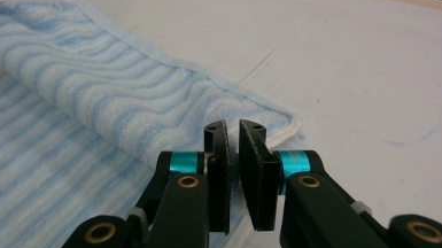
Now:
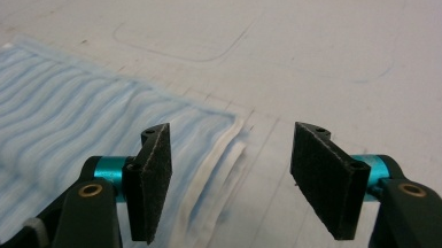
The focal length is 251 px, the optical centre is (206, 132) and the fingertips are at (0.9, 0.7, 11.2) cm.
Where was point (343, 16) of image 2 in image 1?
[384, 53]
